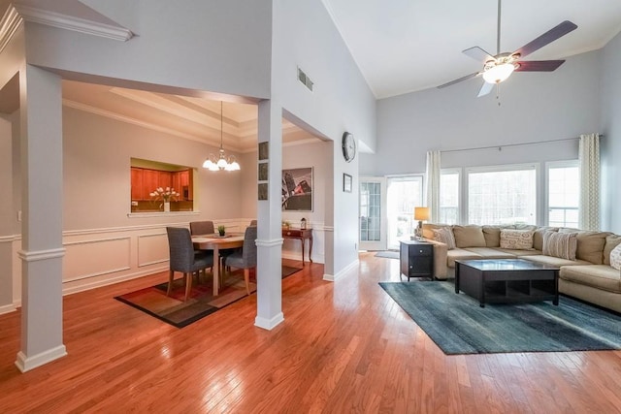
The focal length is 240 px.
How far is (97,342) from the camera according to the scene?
7.14ft

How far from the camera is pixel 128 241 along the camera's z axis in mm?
4008

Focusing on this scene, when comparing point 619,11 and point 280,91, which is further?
point 619,11

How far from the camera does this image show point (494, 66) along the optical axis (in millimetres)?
2650

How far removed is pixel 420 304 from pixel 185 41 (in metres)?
3.77

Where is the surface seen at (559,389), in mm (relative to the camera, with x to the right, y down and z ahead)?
(1685, 1235, 1645)

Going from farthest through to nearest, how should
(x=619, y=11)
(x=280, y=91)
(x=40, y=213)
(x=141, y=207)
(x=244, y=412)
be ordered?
1. (x=141, y=207)
2. (x=619, y=11)
3. (x=280, y=91)
4. (x=40, y=213)
5. (x=244, y=412)

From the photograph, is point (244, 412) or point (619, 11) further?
point (619, 11)

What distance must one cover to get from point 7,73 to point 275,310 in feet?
10.4

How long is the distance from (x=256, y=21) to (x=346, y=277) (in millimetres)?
3682

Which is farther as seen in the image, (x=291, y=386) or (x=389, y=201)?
(x=389, y=201)

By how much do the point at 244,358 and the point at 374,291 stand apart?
213 cm

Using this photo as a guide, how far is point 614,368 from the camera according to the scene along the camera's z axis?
72.6 inches

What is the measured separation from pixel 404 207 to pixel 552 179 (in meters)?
2.78

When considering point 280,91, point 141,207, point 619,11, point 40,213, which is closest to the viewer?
point 40,213

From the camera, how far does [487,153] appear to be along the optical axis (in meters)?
5.17

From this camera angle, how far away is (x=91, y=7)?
1.71m

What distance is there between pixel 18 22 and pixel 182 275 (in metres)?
3.47

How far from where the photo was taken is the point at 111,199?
3816mm

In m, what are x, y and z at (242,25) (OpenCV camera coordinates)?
(-0.68, -1.80, 2.40)

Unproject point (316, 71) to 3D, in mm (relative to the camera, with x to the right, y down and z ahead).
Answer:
(88, -1900, 3396)

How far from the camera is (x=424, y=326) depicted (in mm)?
2492

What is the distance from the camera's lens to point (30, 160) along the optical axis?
5.94 ft
